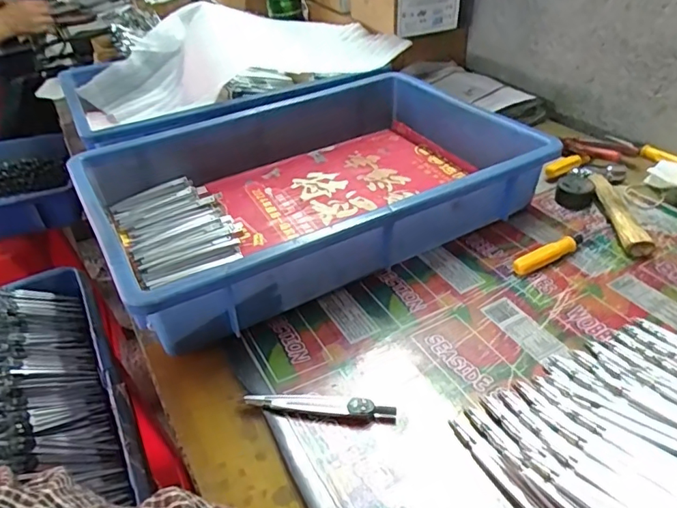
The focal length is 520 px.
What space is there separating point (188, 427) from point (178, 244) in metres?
0.193

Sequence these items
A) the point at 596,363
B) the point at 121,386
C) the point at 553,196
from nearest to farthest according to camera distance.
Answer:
1. the point at 596,363
2. the point at 121,386
3. the point at 553,196

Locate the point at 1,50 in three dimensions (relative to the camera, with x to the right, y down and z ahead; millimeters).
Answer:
(-899, -544, 1382)

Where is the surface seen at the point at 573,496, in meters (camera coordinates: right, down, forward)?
(0.132, 0.136, 0.291)

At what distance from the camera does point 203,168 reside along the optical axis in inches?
24.91

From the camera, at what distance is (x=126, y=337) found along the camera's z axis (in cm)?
129.1

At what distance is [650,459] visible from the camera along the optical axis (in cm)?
29.8

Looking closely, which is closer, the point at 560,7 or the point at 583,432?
the point at 583,432

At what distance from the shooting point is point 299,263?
41.2 centimetres

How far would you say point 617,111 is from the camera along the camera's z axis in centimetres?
65.6

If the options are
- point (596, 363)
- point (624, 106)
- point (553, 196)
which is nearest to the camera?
point (596, 363)

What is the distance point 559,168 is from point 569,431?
36.6 centimetres

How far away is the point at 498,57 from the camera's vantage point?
0.824 meters

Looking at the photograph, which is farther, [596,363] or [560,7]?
[560,7]

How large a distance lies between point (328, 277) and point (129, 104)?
542 millimetres

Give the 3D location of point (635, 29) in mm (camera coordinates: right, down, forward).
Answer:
(353, -268, 617)

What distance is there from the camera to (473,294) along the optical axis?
460mm

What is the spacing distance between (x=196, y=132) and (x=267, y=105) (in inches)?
3.74

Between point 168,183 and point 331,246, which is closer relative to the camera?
point 331,246

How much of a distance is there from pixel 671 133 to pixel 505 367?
15.89 inches

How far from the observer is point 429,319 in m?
0.440

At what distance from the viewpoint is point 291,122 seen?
0.660m
